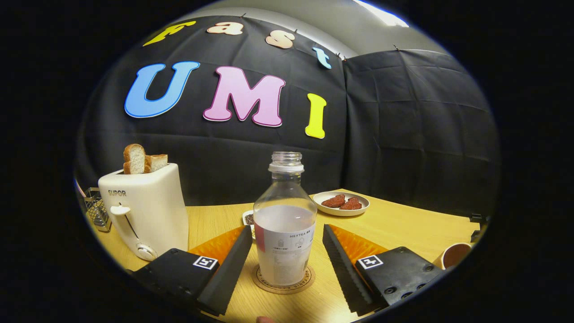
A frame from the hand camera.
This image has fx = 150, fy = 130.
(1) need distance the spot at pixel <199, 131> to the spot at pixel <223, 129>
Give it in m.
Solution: roughly 0.096 m
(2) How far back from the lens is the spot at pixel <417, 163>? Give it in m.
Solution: I'd estimate 0.699 m.
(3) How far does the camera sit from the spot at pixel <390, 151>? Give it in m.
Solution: Estimated at 0.849 m.
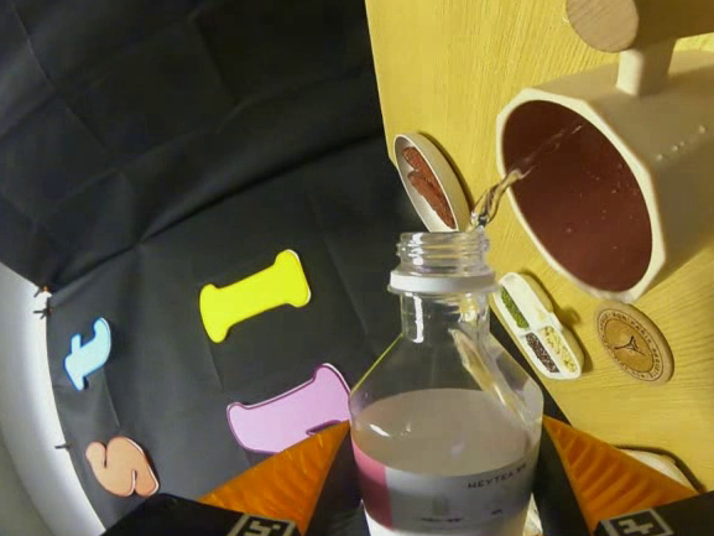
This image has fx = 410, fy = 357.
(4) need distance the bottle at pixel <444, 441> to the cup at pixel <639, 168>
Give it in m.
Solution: roughly 0.092 m
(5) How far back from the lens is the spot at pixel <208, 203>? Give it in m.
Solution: I'd estimate 1.145 m.
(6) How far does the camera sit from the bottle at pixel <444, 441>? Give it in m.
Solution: Estimated at 0.094 m.
